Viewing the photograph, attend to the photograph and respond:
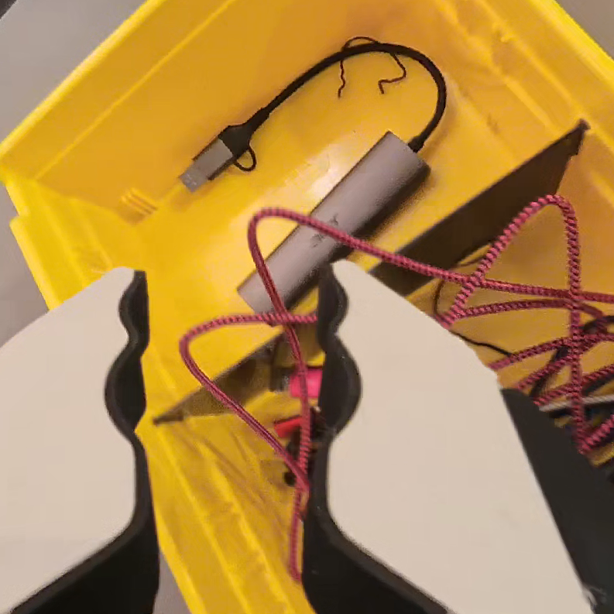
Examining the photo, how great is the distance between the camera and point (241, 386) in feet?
0.98

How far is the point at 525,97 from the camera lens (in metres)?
0.26

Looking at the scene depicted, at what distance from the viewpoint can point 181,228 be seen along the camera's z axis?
355 millimetres

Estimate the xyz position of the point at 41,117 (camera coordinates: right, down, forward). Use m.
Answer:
(-0.121, -0.085, 0.270)

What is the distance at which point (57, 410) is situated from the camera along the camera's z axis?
0.08 meters

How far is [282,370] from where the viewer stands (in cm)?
29.2

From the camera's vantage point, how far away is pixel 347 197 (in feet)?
1.02

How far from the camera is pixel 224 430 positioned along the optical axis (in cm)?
30.4

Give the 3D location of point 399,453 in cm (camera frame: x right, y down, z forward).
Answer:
(1.1, 1.9, 8.2)

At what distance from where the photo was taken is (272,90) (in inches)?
13.30

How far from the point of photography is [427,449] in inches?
3.30
